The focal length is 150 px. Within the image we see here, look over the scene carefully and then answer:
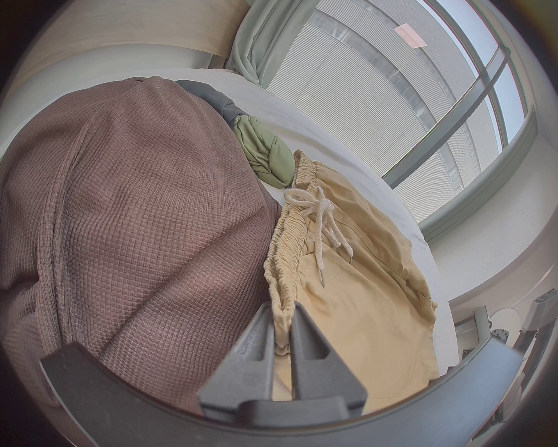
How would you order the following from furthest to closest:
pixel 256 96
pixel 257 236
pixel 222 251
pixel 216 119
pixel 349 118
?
1. pixel 349 118
2. pixel 256 96
3. pixel 216 119
4. pixel 257 236
5. pixel 222 251

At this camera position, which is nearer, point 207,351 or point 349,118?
point 207,351

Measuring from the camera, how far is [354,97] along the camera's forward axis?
799mm

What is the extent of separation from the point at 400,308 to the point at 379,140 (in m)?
1.302

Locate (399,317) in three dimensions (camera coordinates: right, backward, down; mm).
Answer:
(198, -181, 154)

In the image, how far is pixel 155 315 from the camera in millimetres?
54

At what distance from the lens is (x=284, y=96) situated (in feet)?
2.826

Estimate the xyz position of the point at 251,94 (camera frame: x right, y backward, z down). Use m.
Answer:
(-0.107, -0.461, -0.495)

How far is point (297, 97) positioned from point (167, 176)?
46.34 inches

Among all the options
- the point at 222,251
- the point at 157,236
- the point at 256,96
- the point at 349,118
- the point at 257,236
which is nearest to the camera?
the point at 157,236

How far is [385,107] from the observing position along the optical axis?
2.616 feet

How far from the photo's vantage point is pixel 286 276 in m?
0.091

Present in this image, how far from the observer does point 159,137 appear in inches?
3.22

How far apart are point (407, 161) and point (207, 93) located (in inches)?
60.57

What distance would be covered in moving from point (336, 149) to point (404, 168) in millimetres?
978

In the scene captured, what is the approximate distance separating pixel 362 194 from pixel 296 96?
0.930 metres

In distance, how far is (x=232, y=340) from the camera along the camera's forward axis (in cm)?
7.9

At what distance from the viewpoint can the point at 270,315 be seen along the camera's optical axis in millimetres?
66

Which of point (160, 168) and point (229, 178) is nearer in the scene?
point (160, 168)

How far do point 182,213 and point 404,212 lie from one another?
1.168 metres

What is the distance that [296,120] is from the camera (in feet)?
1.692

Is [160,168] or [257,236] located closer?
[160,168]

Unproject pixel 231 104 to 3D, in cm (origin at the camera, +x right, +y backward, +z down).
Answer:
(-7.6, -19.4, -19.1)
